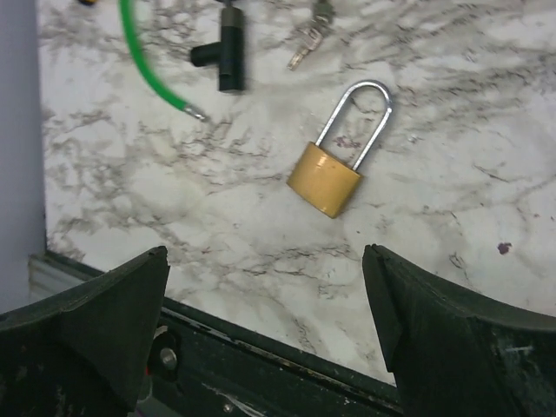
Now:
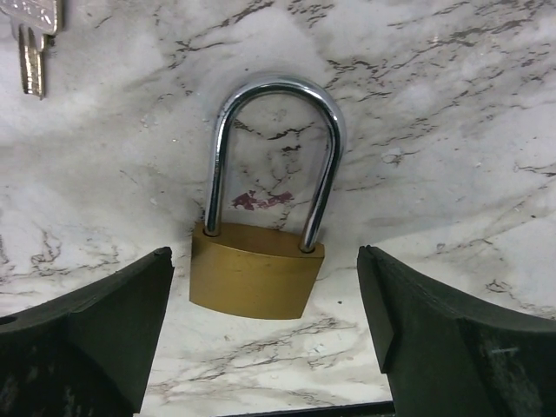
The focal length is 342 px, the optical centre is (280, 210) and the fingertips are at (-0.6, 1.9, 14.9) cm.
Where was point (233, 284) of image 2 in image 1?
[312, 174]
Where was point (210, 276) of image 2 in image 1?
[303, 165]
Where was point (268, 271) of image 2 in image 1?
[332, 171]
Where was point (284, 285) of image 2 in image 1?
[335, 185]
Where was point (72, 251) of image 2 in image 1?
[251, 143]
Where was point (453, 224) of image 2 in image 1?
[435, 193]
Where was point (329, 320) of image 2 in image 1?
[347, 246]
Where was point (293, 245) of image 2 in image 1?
[349, 167]
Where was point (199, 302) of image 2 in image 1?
[290, 184]
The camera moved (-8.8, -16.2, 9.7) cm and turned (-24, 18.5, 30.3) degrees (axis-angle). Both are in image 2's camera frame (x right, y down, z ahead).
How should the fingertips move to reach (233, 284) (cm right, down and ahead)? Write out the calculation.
In image 1: (312, 174)
Lens distortion: small
With the camera's turn undone = (312, 174) rotated by (24, -18.5, -30.3) degrees = (130, 33)
Disparity in y = 33 - 284 = -251 px
Pixels from centre = 33 - 210 = -177 px
Depth = (focal length · move down - pixels from centre · move ahead) / disparity = (342 · (-16.2) - (-177) · 9.7) / (-251) = (-5540.4 - (-1716.9)) / (-251) = -3823.5 / (-251) = 15.2 cm
Right of the camera = (x - centre x) · depth / focal length = (233 - 280) · 15.2 / 342 = -2.1 cm
Down from the camera = (y - centre y) · depth / focal length = (284 - 210) · 15.2 / 342 = 3.3 cm
From the fingertips = (right, down, depth) - fingertips = (-2.1, 3.3, 15.2) - (-0.6, 1.9, 14.9) = (-1.5, 1.4, 0.3) cm
Would closing now pinch that exact spot? maybe
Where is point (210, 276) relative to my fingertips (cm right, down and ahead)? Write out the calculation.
In image 1: (303, 165)
Lens distortion: small
With the camera's turn undone = (303, 165) rotated by (24, -18.5, -30.3) degrees = (113, 26)
Disparity in y = 26 - 276 = -250 px
Pixels from centre = 26 - 210 = -184 px
Depth = (focal length · move down - pixels from centre · move ahead) / disparity = (342 · (-16.2) - (-184) · 9.7) / (-250) = (-5540.4 - (-1784.8)) / (-250) = -3755.6 / (-250) = 15.0 cm
Right of the camera = (x - centre x) · depth / focal length = (210 - 280) · 15.0 / 342 = -3.1 cm
Down from the camera = (y - centre y) · depth / focal length = (276 - 210) · 15.0 / 342 = 2.9 cm
From the fingertips = (right, down, depth) - fingertips = (-3.1, 2.9, 15.0) - (-0.6, 1.9, 14.9) = (-2.5, 1.0, 0.1) cm
Would closing now pinch that exact spot? maybe
